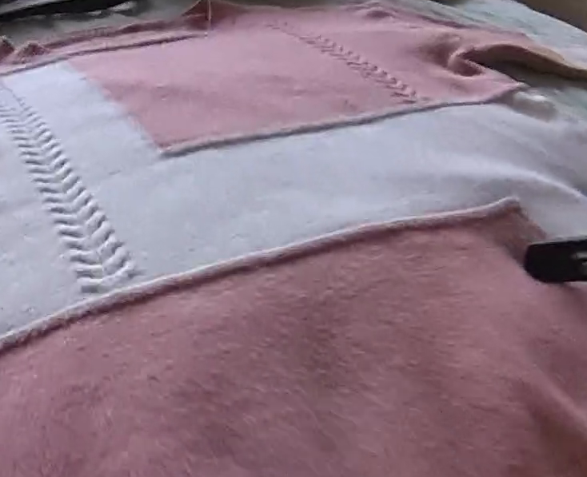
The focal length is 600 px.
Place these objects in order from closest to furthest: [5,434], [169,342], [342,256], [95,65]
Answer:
[5,434]
[169,342]
[342,256]
[95,65]

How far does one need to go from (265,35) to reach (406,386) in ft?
1.170

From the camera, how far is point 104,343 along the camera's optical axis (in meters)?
0.180

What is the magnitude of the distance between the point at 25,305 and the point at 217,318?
0.223 ft

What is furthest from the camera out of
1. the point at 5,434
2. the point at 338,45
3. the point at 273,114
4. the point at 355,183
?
the point at 338,45

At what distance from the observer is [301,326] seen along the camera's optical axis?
0.198m

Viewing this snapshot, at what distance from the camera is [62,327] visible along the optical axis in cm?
18.3

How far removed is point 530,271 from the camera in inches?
9.61

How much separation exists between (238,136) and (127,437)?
0.625 feet

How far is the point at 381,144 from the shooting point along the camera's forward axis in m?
0.318

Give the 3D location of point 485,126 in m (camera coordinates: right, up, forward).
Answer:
(0.121, 0.073, 0.358)

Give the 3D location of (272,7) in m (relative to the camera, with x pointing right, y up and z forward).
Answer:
(-0.011, 0.225, 0.551)

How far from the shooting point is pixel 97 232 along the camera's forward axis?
231 mm

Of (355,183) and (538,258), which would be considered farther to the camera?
(355,183)

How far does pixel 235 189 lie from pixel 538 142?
0.668 feet

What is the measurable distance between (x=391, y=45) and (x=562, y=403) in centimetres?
34.5

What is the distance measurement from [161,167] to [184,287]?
0.305 ft

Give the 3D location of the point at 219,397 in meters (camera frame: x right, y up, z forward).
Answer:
(-0.021, -0.046, 0.169)

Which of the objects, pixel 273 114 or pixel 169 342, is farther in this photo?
pixel 273 114

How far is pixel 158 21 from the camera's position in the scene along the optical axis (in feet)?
1.695

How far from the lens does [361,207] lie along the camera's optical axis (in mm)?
261

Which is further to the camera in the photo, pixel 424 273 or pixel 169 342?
pixel 424 273

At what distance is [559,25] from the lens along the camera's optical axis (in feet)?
2.593
